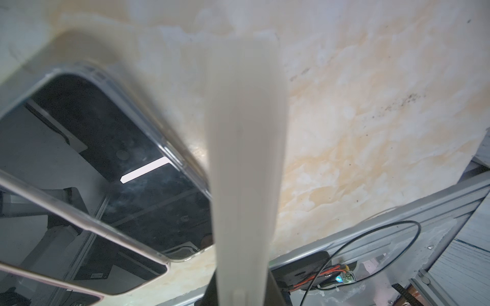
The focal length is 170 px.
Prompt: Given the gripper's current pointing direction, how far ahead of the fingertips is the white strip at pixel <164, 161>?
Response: 1.2 in

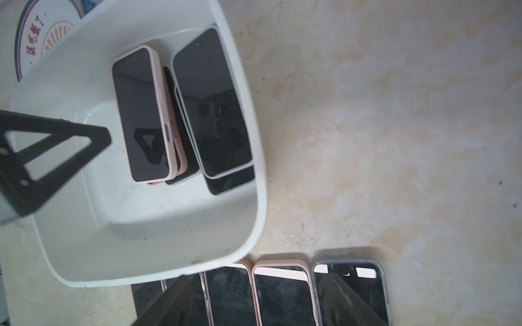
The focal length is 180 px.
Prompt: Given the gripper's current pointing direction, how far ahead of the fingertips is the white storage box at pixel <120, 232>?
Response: 6.7 in

